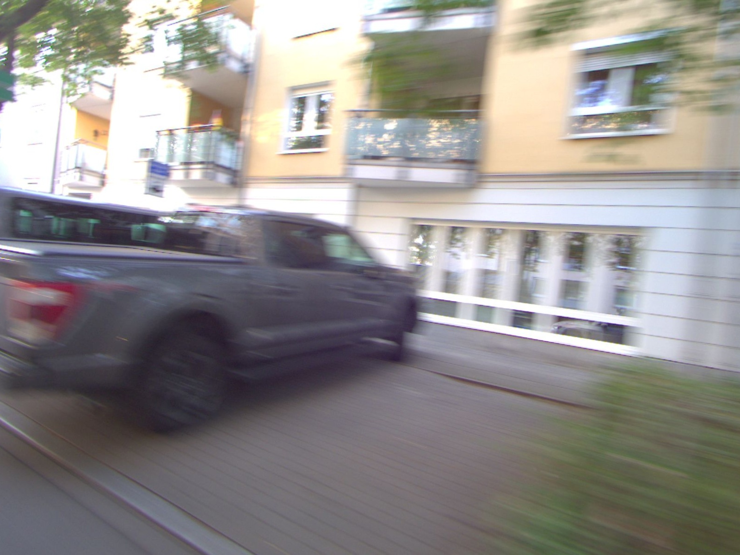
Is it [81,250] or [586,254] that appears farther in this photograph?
[586,254]

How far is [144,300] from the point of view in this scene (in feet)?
11.4

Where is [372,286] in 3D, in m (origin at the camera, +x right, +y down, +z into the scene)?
(0.04, 0.11, 5.90)

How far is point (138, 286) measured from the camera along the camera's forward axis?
11.4 ft

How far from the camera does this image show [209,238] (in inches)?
192

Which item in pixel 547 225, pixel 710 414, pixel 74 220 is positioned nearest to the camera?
pixel 74 220

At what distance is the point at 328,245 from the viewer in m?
5.32

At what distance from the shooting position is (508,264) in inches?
334

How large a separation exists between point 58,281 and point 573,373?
6.92 metres

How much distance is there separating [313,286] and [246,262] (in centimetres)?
83

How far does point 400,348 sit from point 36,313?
454 cm

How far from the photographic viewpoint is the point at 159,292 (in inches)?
140

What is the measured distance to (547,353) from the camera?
308 inches

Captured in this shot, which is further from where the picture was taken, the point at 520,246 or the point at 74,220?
the point at 520,246

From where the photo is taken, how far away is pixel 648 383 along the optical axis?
391 centimetres

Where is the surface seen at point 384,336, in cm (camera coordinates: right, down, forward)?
(20, 79, 632)

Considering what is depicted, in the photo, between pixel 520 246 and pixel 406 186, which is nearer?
pixel 520 246

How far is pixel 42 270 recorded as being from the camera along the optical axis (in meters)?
3.02

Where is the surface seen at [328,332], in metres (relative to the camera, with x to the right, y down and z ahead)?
(-0.47, 0.60, 5.17)

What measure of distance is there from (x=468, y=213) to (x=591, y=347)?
3.22 metres

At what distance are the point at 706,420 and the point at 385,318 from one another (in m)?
3.68

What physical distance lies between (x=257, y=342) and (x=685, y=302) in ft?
20.9

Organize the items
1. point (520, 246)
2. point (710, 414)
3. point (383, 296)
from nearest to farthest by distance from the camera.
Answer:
point (710, 414) < point (383, 296) < point (520, 246)
